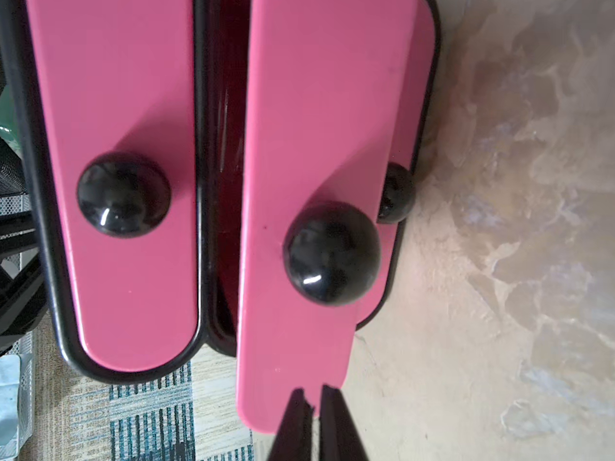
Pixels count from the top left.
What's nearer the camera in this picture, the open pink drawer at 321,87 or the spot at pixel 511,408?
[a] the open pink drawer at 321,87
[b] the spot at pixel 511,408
[a]
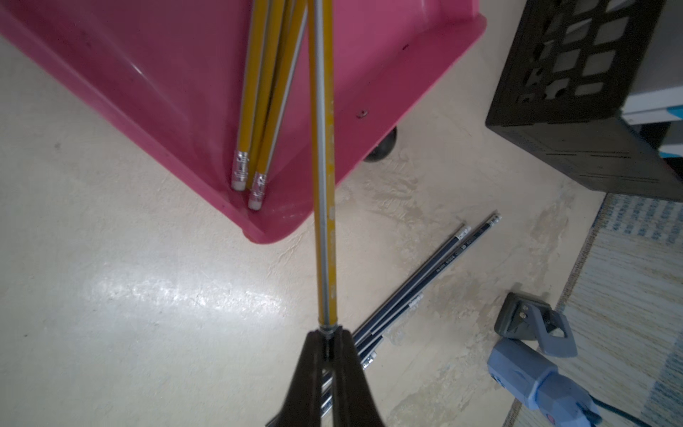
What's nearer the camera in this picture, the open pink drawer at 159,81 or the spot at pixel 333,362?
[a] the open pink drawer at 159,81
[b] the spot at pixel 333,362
[b]
